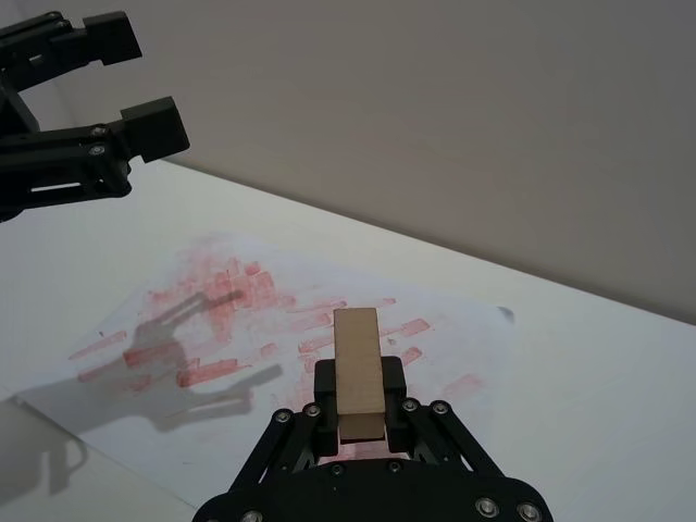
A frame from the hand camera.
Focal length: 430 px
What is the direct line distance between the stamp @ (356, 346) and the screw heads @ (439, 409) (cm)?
3.9cm
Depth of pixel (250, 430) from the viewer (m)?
0.260m
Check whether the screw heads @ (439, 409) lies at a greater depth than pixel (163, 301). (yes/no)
no
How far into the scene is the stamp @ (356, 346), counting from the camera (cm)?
16.8cm
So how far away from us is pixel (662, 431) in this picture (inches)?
9.3in
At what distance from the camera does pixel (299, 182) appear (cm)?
42.9cm
